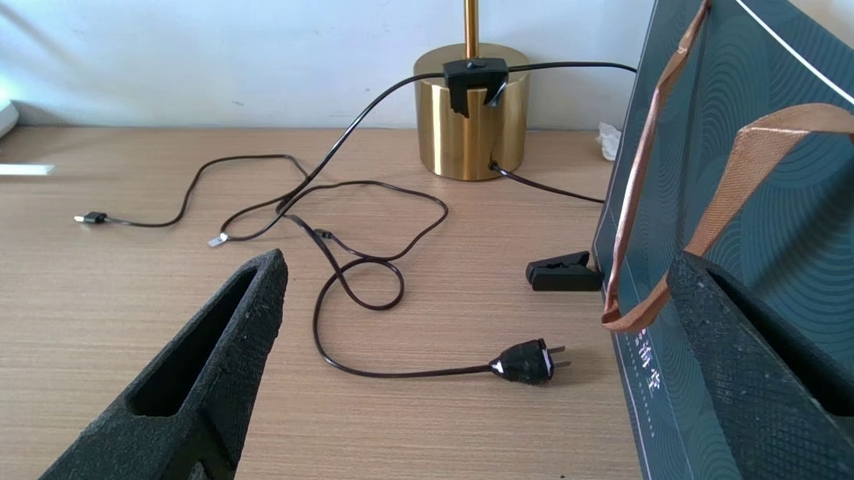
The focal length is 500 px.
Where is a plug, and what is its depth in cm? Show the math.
Position in the image: (524, 363)
Opposite edges: (521, 343), (538, 384)
Span in pixels = sqrt((538 - 521)^2 + (384 - 343)^2) = 44 px
Physical span ≈ 3.2 cm
Distance = focal length * physical span / span in pixels = 500 * 3.2 / 44 = 36.4 cm
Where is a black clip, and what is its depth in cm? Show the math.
Position in the image: (555, 274)
Opposite edges: (526, 271), (594, 271)
Span in pixels = 594 - 526 = 68 px
Physical span ≈ 5.9 cm
Distance = focal length * physical span / span in pixels = 500 * 5.9 / 68 = 43.4 cm
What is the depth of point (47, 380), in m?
0.382
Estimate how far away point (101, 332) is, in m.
0.414
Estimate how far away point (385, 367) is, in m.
0.387
